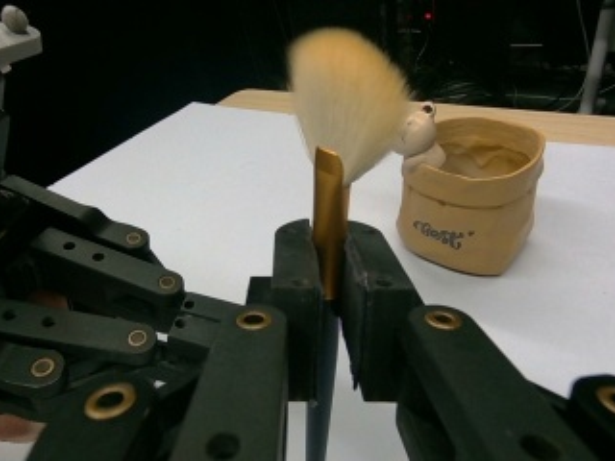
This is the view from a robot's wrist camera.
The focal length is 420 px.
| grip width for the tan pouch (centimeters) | 7.2 |
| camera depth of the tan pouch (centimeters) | 22.9 |
